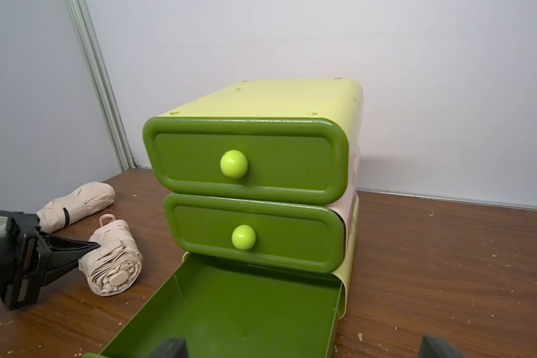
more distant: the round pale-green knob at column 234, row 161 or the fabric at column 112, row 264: fabric
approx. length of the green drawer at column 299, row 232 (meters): 0.194
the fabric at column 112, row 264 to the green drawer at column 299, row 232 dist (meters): 0.290
